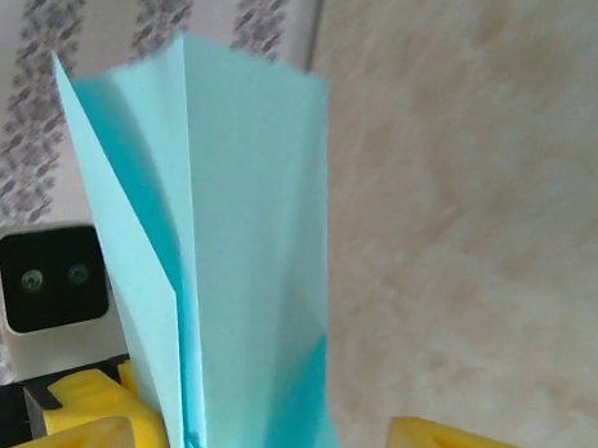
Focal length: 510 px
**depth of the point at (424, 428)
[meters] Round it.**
The depth is 0.08 m.

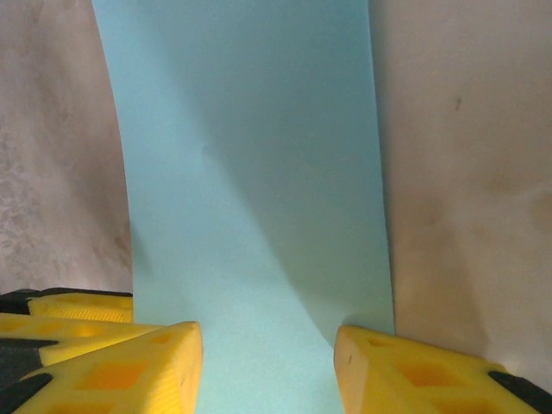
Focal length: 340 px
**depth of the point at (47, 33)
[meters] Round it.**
The depth is 0.15 m.

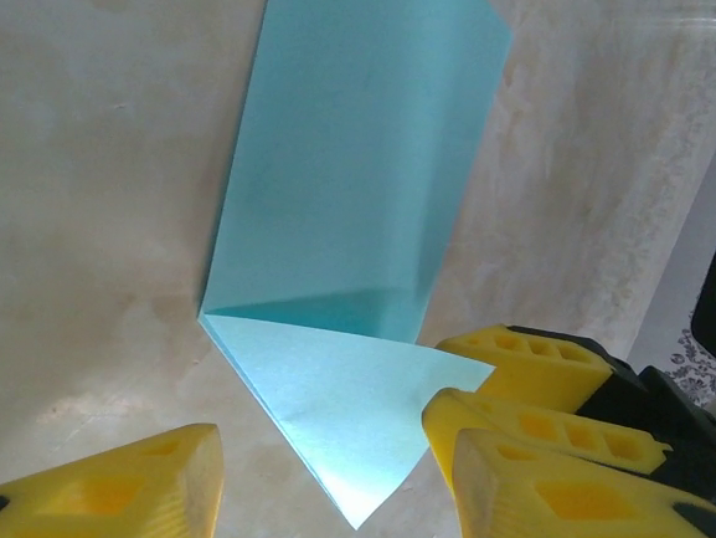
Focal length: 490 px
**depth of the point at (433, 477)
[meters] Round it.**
The depth is 0.25 m.

